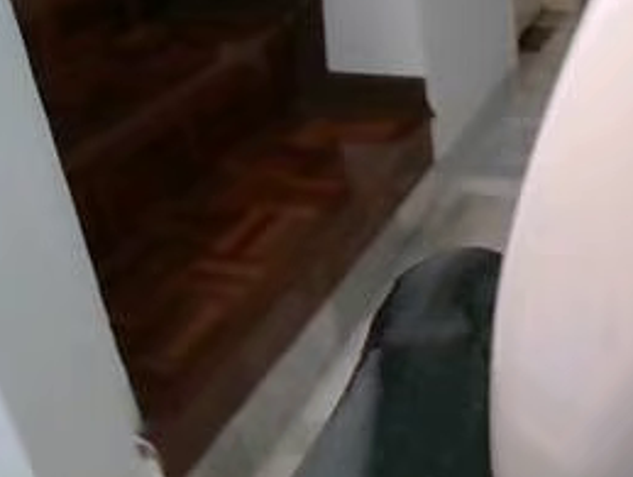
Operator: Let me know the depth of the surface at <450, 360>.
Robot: About 0.065 m from the camera.
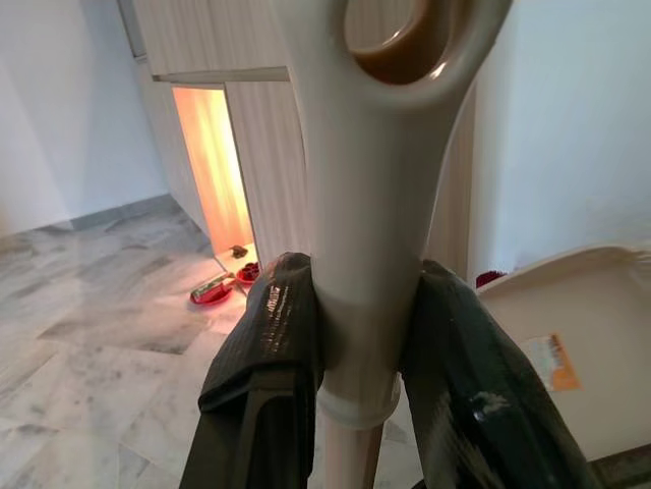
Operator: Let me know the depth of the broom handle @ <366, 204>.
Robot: About 0.064 m from the camera.
